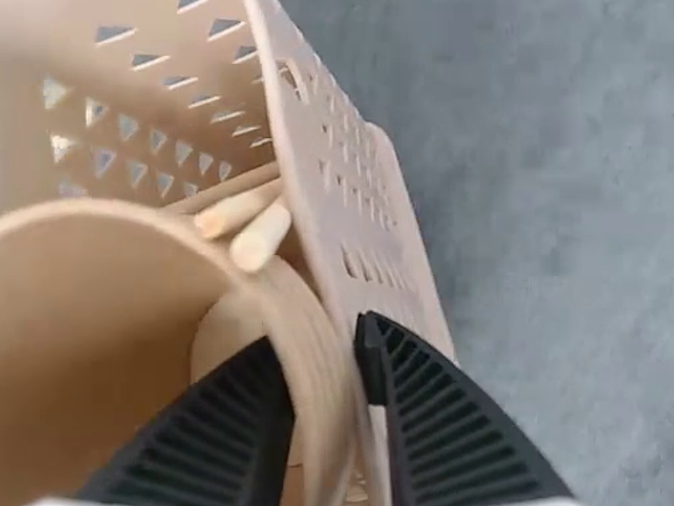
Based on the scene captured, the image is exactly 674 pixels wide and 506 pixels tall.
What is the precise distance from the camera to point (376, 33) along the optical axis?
289 millimetres

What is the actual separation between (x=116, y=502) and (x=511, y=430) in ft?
0.188

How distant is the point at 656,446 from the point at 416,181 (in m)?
0.184

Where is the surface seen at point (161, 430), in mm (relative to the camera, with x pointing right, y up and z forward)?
(-27, -27, 94)

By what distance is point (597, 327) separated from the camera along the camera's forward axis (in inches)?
11.93

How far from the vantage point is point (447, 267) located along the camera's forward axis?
0.296 meters

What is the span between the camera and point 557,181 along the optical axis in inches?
11.72

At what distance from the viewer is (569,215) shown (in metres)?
0.299

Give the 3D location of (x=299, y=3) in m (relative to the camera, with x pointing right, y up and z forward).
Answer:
(-0.018, 0.120, 0.286)

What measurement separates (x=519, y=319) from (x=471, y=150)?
88 mm

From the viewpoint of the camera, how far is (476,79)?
29.3cm

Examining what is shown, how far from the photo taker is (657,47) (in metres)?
0.301

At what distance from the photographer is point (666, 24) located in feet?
0.988

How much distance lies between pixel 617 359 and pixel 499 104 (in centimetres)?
14.2

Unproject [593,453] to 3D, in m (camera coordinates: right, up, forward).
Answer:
(0.130, -0.102, 0.307)

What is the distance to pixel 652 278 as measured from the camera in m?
0.304

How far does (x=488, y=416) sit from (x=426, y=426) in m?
0.010
